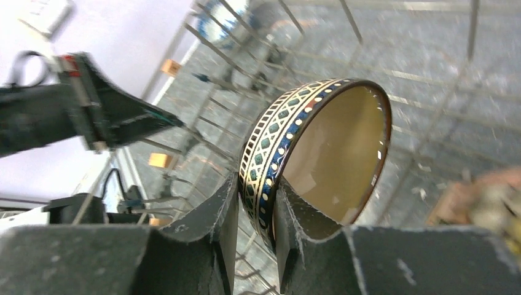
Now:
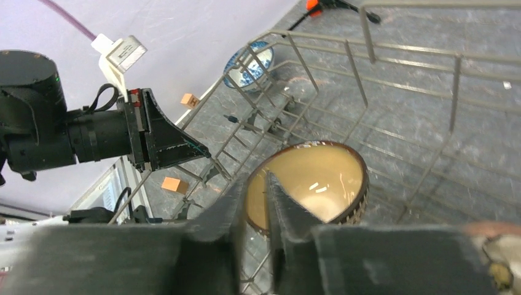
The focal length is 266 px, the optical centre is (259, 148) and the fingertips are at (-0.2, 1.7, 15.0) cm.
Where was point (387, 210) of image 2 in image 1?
[392, 166]
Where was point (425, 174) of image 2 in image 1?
[437, 117]
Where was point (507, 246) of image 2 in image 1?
out of view
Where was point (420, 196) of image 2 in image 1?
[431, 145]
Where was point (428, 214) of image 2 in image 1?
[442, 165]
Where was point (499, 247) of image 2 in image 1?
out of view
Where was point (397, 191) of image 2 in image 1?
[403, 142]
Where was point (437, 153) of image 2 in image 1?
[452, 89]
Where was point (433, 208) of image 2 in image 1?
[448, 158]
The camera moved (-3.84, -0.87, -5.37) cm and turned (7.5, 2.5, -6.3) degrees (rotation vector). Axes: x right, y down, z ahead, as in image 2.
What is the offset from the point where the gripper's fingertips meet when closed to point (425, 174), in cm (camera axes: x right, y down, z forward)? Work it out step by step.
Same point in image 1: (437, 117)
Lens distortion: small
With the camera's turn undone = (437, 117) rotated by (-7.5, -2.5, 6.3) degrees = (421, 171)
Shift in x = 421 − 425 = -4 px, too small to triangulate
Estimated depth ≈ 30.0 cm
Right of the camera ≈ 18.9 cm
Down from the camera ≈ 2.9 cm
Offset = (right, down, depth) − fingertips = (18.9, 2.9, 30.0) − (-0.2, 1.7, 15.0) = (19.1, 1.2, 15.0) cm
Between the fingers? no
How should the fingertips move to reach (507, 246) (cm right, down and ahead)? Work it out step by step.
Same point in image 1: out of view, so can't triangulate
Estimated depth ≈ 16.7 cm
Right of the camera = (x − centre x) × depth ÷ focal length = (507 − 259) × 16.7 ÷ 266 = 15.6 cm
Down from the camera = (y − centre y) × depth ÷ focal length = (246 − 148) × 16.7 ÷ 266 = 6.2 cm
Offset = (right, down, depth) − fingertips = (15.6, 6.2, 16.7) − (-0.2, 1.7, 15.0) = (15.8, 4.5, 1.7) cm
Between the fingers? no
